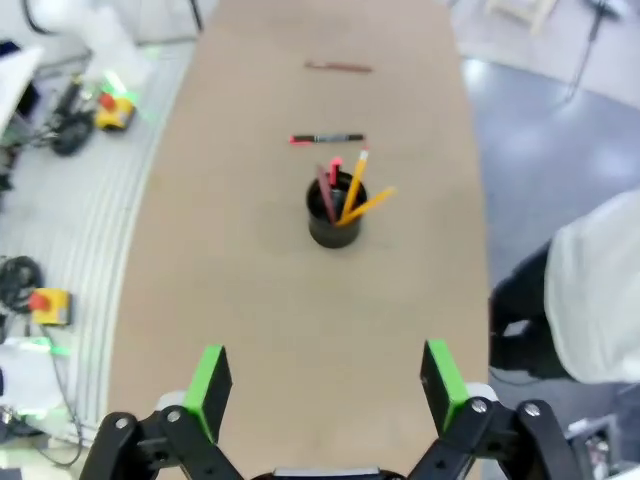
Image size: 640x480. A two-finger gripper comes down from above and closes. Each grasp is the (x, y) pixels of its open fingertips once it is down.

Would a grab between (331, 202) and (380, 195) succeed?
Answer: Yes

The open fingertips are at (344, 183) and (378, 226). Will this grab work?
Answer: No

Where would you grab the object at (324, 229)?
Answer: [[333, 209], [388, 199]]

